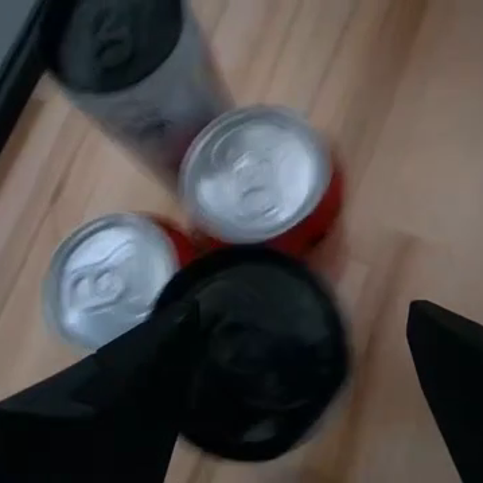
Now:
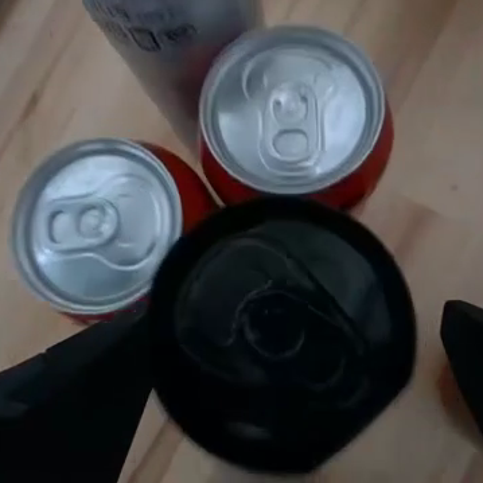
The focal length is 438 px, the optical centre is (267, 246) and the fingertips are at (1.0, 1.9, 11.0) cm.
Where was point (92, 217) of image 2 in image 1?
[105, 279]
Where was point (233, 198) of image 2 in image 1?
[213, 249]
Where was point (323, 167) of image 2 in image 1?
[284, 214]
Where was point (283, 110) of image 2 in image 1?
[245, 175]
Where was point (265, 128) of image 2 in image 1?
[235, 189]
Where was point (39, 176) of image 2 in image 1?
[63, 252]
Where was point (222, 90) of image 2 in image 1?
[198, 166]
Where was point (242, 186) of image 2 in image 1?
[221, 238]
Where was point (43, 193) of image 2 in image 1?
[67, 265]
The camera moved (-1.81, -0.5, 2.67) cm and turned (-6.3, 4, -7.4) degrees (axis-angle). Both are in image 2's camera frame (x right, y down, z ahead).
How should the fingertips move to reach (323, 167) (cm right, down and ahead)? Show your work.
Same point in image 1: (284, 214)
Lens distortion: small
With the camera's turn undone = (284, 214) rotated by (6.3, -4, 7.4) degrees = (261, 166)
Parallax in x = 261 - 323 = -62 px
Pixels from centre = 261 - 267 = -6 px
Depth = (focal length * move right - pixels from centre * move ahead) / parallax = (438 * (-1.81) - (-6) * 2.67) / (-62) = (-792.78 - (-16.02)) / (-62) = -776.76 / (-62) = 12.5 cm
Right of the camera = (x - centre x) * depth / focal length = (323 - 267) * 12.5 / 438 = 1.6 cm
Down from the camera = (y - centre y) * depth / focal length = (167 - 246) * 12.5 / 438 = -2.3 cm
Offset = (right, down, depth) - fingertips = (1.6, -2.3, 12.5) - (1.0, 1.9, 11.0) = (0.6, -4.2, 1.5) cm
Between the fingers? no
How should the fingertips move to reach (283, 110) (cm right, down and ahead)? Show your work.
Same point in image 1: (245, 175)
Lens distortion: small
With the camera's turn undone = (245, 175) rotated by (6.3, -4, 7.4) degrees = (226, 120)
Parallax in x = 226 - 283 = -57 px
Pixels from centre = 226 - 267 = -41 px
Depth = (focal length * move right - pixels from centre * move ahead) / parallax = (438 * (-1.81) - (-41) * 2.67) / (-57) = (-792.78 - (-109.47)) / (-57) = -683.31 / (-57) = 12.0 cm
Right of the camera = (x - centre x) * depth / focal length = (283 - 267) * 12.0 / 438 = 0.4 cm
Down from the camera = (y - centre y) * depth / focal length = (110 - 246) * 12.0 / 438 = -3.7 cm
Offset = (right, down, depth) - fingertips = (0.4, -3.7, 12.0) - (1.0, 1.9, 11.0) = (-0.6, -5.6, 1.0) cm
Between the fingers? no
